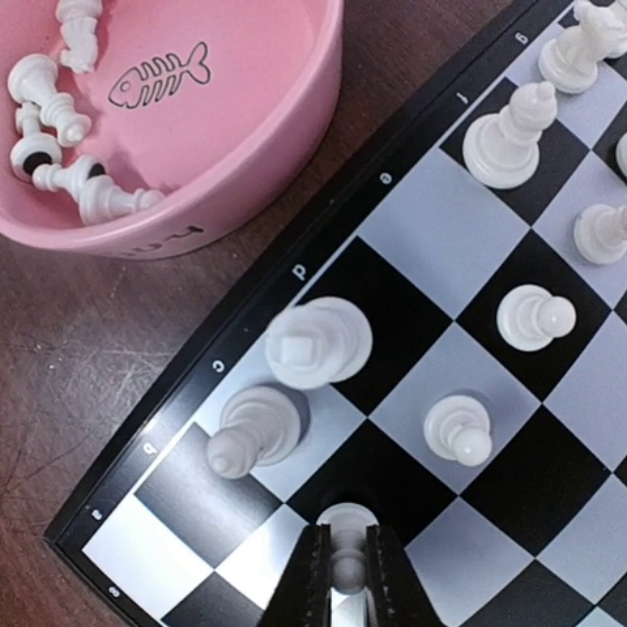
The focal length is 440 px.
Seen from the wrist camera, the white pawn at pixel (348, 525) sits off the gripper axis vertically, at 0.4 cm up.
